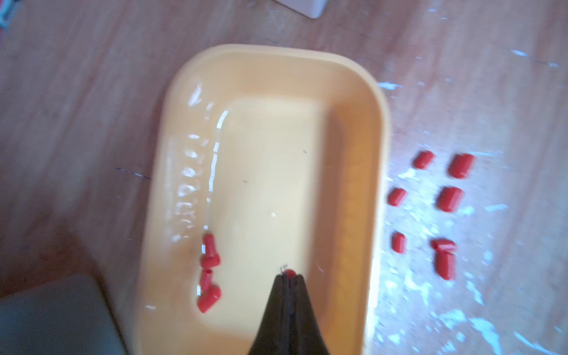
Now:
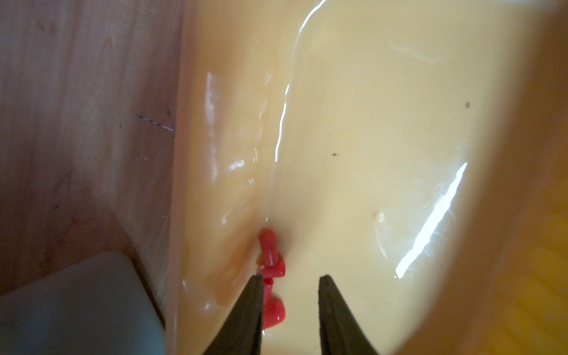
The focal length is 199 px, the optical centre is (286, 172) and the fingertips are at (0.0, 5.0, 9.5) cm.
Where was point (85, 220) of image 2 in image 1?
[55, 255]
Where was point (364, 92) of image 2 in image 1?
[257, 148]
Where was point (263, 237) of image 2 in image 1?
[205, 239]
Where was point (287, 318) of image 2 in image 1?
[223, 296]
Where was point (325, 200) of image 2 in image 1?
[243, 209]
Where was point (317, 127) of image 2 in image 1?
[235, 167]
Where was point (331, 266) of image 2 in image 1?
[251, 250]
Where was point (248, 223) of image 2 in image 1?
[194, 231]
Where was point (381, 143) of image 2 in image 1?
[268, 173]
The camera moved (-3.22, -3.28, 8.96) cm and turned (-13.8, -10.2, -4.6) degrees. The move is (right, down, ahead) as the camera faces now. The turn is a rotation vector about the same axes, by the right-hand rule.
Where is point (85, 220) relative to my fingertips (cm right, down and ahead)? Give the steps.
Same point in image 1: (55, 255)
Lens distortion: small
With the camera's turn undone = (55, 255) rotated by (13.8, 10.2, 4.6) degrees = (130, 181)
Shift in x = 130 - 85 = 45 px
Pixels from centre = 130 - 286 = -156 px
Depth = (focal length * move right - pixels from centre * move ahead) / shift = (199 * (-3.22) - (-156) * 8.96) / 45 = (-640.78 - (-1397.76)) / 45 = 756.98 / 45 = 16.8 cm
Right of the camera: about -17.0 cm
Down from the camera: about 3.9 cm
Offset = (right, down, depth) - fingertips = (-17.0, 3.9, 16.8) - (0.0, 5.0, 9.5) = (-17.0, -1.1, 7.3) cm
Is that point where the fingertips would close? no
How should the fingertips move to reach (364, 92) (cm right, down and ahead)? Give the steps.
Same point in image 1: (257, 148)
Lens distortion: small
With the camera's turn undone = (257, 148) rotated by (13.8, 10.2, 4.6) degrees = (296, 96)
Shift in x = 296 - 364 = -68 px
Pixels from centre = 296 - 286 = 10 px
Depth = (focal length * move right - pixels from centre * move ahead) / shift = (199 * (-3.22) - 10 * 8.96) / (-68) = (-640.78 - 89.6) / (-68) = -730.38 / (-68) = 10.7 cm
Right of the camera: about 4.2 cm
Down from the camera: about -4.1 cm
Offset = (right, down, depth) - fingertips = (4.2, -4.1, 10.7) - (0.0, 5.0, 9.5) = (4.2, -9.1, 1.2) cm
Is that point where the fingertips would close? no
